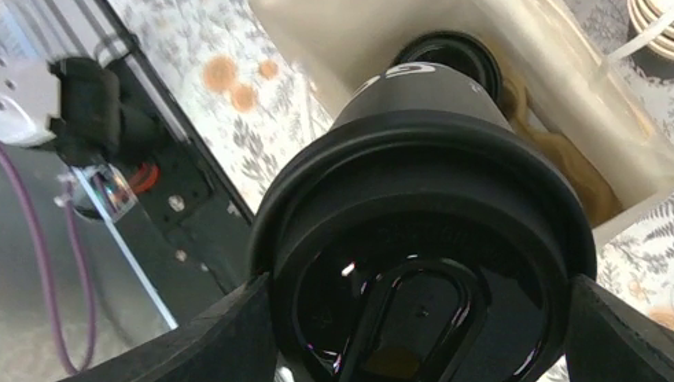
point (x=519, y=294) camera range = 13.1 centimetres
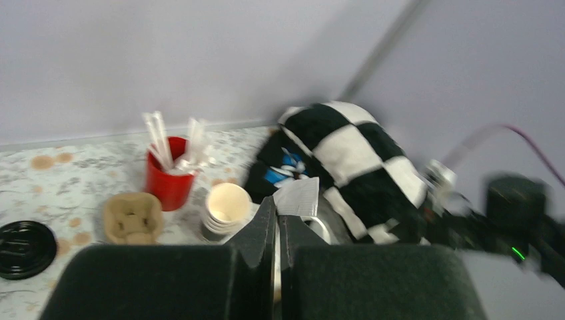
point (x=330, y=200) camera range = 78.5 centimetres
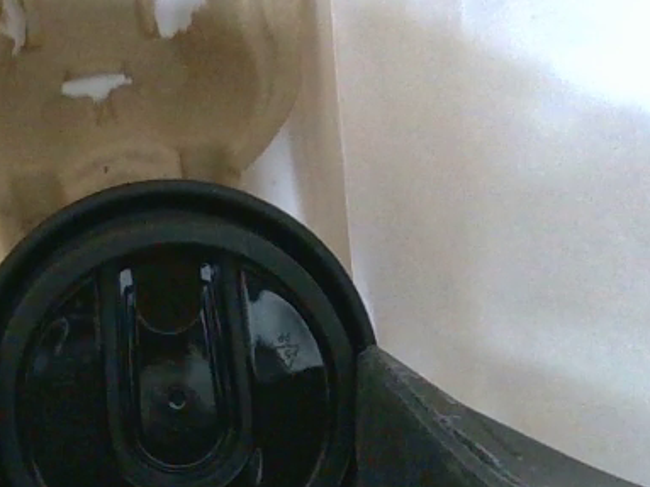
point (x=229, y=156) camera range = 19.4 centimetres
